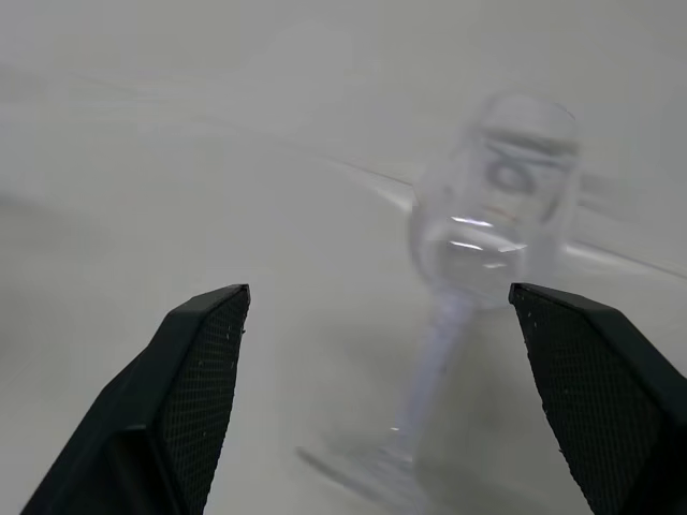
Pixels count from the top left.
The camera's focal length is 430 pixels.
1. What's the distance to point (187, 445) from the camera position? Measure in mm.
It's roughly 65 mm from the lens.
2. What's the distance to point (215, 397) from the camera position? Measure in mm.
It's roughly 77 mm from the lens.
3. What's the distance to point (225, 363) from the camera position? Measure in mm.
It's roughly 85 mm from the lens.
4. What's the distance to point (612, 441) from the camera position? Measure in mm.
It's roughly 66 mm from the lens.
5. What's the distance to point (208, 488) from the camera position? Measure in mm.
It's roughly 73 mm from the lens.
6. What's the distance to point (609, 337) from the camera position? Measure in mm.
It's roughly 70 mm from the lens.
